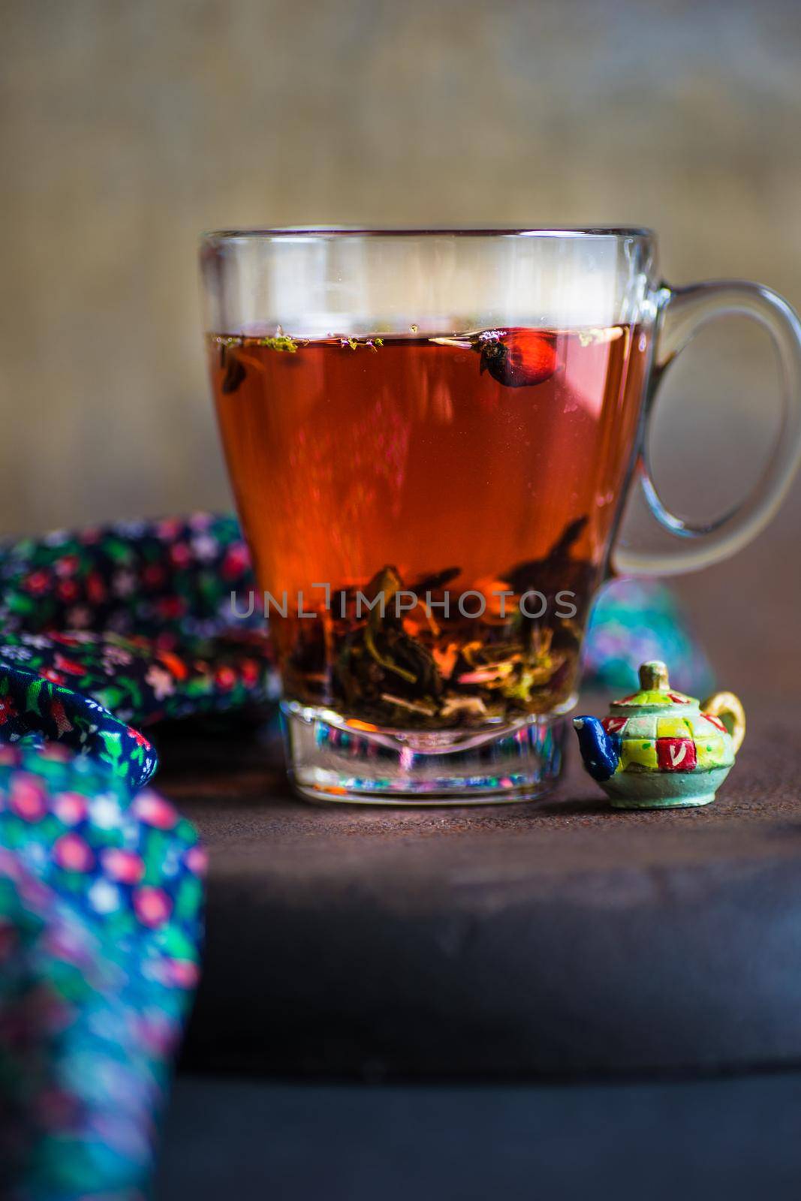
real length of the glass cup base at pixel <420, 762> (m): 0.053
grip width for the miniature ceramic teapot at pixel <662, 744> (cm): 3.1
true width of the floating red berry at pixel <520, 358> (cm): 1.1
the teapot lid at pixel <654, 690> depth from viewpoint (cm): 40.6
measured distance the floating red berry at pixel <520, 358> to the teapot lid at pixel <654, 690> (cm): 6.7
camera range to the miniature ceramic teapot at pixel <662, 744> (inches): 15.6
